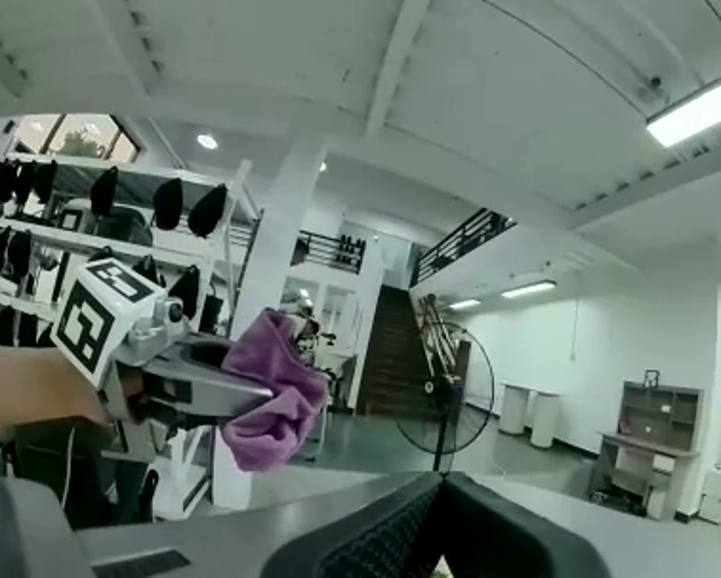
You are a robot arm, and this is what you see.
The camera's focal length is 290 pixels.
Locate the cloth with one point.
(273, 367)
